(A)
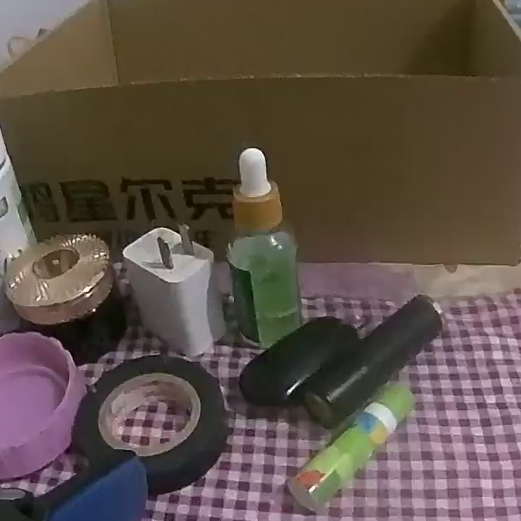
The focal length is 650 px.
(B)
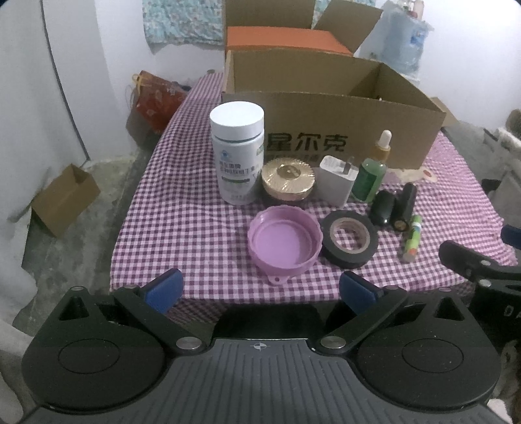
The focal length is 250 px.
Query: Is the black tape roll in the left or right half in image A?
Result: left
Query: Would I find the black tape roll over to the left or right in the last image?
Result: right
